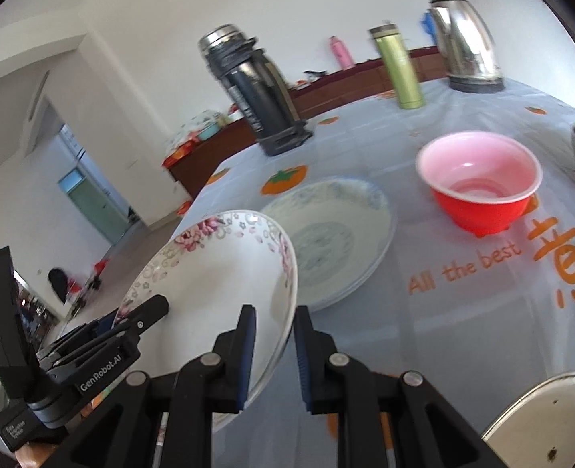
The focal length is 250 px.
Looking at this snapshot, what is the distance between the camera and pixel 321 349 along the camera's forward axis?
0.082 meters

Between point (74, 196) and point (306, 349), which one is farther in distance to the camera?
point (74, 196)

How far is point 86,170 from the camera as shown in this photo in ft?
14.262

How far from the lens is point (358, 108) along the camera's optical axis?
1.812ft

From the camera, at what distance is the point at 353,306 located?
0.576 feet

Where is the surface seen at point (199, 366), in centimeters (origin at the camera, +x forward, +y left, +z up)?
(6.7, 2.8, -4.2)

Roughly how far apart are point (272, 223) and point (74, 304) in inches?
205.71

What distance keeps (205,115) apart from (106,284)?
3.174 m

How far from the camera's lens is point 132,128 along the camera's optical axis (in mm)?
2580

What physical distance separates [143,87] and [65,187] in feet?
11.603

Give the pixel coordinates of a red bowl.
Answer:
(479, 185)

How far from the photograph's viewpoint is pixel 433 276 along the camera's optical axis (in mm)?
158

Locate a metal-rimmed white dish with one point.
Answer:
(539, 430)

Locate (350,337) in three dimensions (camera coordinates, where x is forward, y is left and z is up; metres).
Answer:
(0.157, -0.045, -0.071)

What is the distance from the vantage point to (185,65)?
207.0 cm

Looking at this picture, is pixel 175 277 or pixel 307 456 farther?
pixel 175 277

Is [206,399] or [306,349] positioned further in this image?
[306,349]

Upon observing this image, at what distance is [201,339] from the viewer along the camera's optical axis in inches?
6.22

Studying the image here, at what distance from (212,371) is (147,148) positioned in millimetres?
3479
